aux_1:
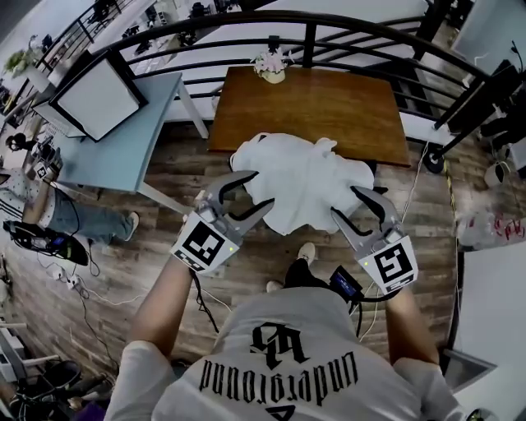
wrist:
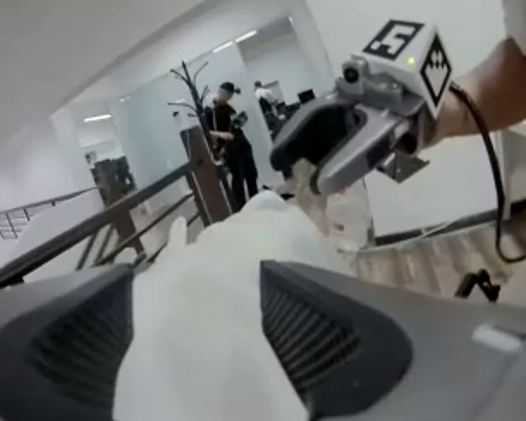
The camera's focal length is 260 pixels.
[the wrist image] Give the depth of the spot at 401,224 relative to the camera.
2.05m
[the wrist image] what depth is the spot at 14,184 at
3.64m
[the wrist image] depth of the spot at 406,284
1.75m
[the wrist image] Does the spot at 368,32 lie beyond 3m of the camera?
no
